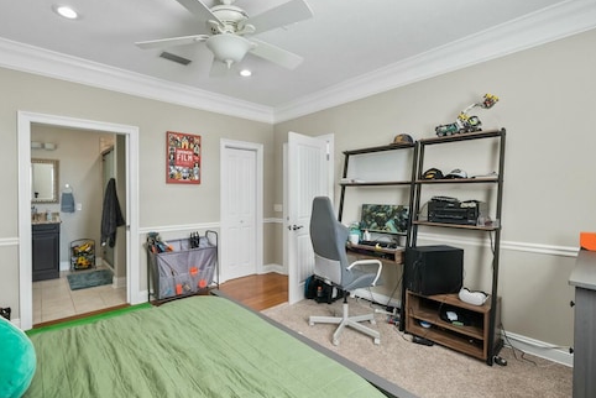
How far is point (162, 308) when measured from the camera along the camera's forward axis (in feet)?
5.27

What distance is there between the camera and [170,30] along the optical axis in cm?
235

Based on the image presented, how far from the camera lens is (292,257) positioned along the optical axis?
3428 millimetres

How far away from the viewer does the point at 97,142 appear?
5047 millimetres

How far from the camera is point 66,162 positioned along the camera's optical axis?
473cm

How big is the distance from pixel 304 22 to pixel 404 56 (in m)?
1.25

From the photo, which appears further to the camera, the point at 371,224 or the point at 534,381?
the point at 371,224

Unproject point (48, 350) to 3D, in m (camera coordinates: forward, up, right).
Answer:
(1.10, -0.65, -1.07)

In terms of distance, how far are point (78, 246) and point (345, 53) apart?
5180 millimetres

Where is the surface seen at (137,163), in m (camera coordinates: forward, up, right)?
(3.22, 0.41, -1.91)

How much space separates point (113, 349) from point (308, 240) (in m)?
2.71

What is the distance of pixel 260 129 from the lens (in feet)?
15.0

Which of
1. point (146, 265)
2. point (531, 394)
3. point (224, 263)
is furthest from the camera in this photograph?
point (224, 263)

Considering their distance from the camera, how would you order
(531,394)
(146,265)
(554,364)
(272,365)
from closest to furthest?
(272,365) → (531,394) → (554,364) → (146,265)

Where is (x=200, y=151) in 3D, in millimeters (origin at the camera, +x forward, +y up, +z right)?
(3823, 644, -1352)

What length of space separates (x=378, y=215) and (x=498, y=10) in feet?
6.60

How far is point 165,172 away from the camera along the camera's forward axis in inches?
137

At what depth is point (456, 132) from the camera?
9.17 feet

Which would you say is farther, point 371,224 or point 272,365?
point 371,224

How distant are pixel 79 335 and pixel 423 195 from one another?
3.08 metres

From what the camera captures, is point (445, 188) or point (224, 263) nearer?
point (445, 188)

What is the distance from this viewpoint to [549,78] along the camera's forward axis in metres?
2.52

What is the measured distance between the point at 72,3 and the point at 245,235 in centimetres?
331
